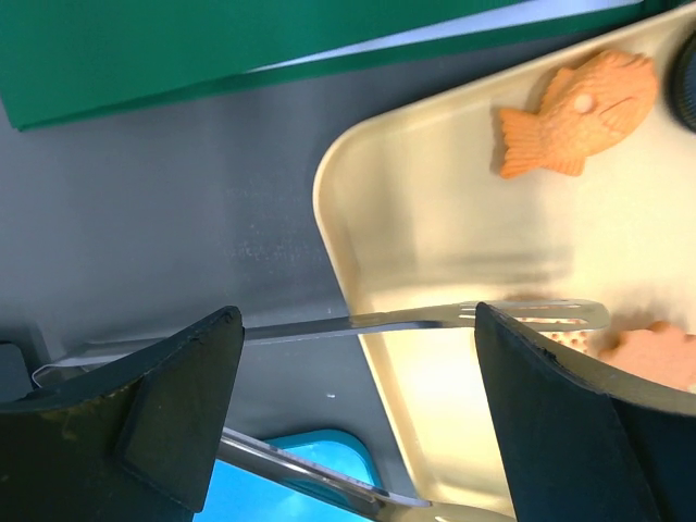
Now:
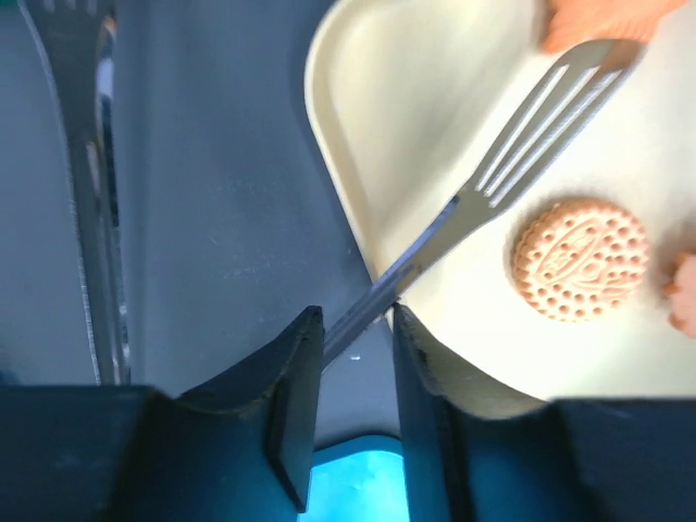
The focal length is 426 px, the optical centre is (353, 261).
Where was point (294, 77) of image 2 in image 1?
[307, 179]
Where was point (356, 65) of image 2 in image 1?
[354, 174]
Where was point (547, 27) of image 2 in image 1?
[503, 156]
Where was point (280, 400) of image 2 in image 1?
on the gripper
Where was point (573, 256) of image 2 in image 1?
hidden
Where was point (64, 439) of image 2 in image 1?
on the gripper
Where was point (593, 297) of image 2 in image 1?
hidden
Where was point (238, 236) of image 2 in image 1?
[257, 292]
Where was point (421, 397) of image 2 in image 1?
on the gripper
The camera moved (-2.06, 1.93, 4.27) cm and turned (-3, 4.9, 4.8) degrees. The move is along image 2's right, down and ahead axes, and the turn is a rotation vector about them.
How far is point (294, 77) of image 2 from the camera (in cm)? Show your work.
Same point in image 1: (307, 179)
Lens distortion: small
With the camera's turn undone = (307, 179) rotated by (3, -4.9, -4.8) degrees = (261, 160)
Disparity in y = 160 - 77 = 83 px
Pixels from centre = 160 - 261 = -101 px
Depth = (focal length * move down - pixels from centre * move ahead) / disparity = (426 * 1.93 - (-101) * 4.27) / 83 = (822.18 - (-431.27)) / 83 = 1253.45 / 83 = 15.1 cm
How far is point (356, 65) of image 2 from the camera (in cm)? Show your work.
Same point in image 1: (354, 174)
Lens distortion: small
With the camera's turn undone = (354, 174) rotated by (3, -4.9, -4.8) degrees = (309, 152)
Disparity in y = 152 - 65 = 87 px
Pixels from centre = 152 - 261 = -109 px
Depth = (focal length * move down - pixels from centre * move ahead) / disparity = (426 * 1.93 - (-109) * 4.27) / 87 = (822.18 - (-465.43)) / 87 = 1287.61 / 87 = 14.8 cm
